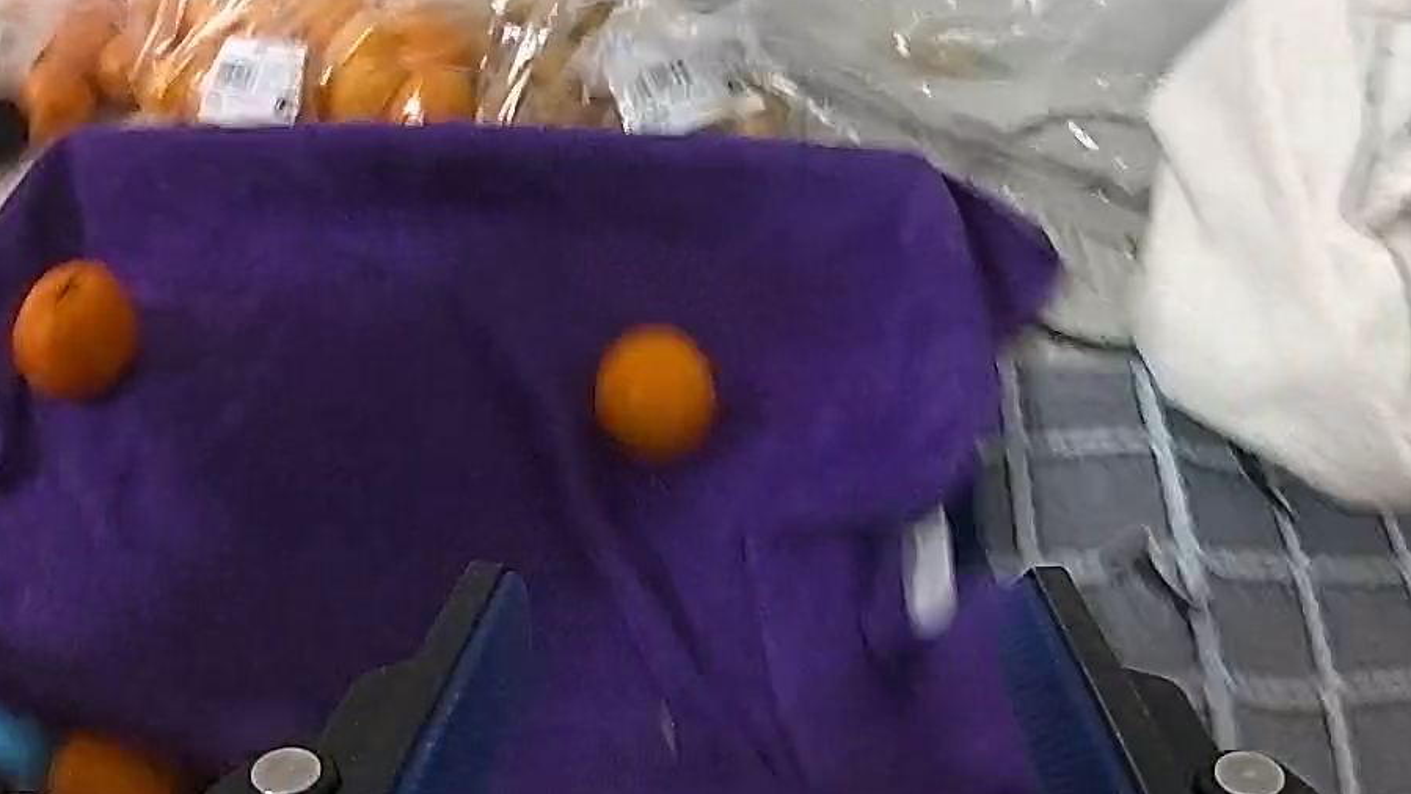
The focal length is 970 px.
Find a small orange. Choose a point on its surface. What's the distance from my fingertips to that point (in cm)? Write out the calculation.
Where the fingertips would meet: at (773, 604), depth ~ 12.9 cm
Small orange: at (655, 397), depth ~ 24.3 cm
Ahead = object depth - fingertip depth = 24.3 - 12.9 = 11.4 cm
Right of the fingertips ~ -2.9 cm
Down from the fingertips ~ -2.1 cm
Total distance = sqrt(ahead**2 + right**2 + down**2) = sqrt(11.4**2 + (-2.9)**2 + (-2.1)**2) = 11.9 cm
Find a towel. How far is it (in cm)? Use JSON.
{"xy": [375, 320], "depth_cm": 28.7}
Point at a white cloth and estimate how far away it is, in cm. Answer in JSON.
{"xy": [1317, 306], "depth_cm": 23.0}
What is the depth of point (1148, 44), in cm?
36.4
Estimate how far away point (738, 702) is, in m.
0.21
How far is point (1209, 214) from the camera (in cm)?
27.3
